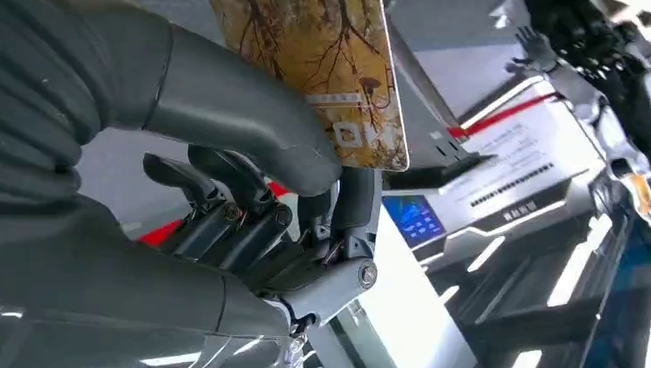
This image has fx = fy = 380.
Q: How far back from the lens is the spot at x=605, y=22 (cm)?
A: Estimated at 177.1 cm.
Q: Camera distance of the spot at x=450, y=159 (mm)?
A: It's about 1322 mm away.
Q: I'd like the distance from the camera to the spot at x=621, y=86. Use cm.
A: 157.8 cm, roughly.
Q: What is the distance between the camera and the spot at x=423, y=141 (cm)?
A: It's 135.1 cm away.
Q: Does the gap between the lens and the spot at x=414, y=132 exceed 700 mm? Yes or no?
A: yes
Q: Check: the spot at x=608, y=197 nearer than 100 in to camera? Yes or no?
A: no
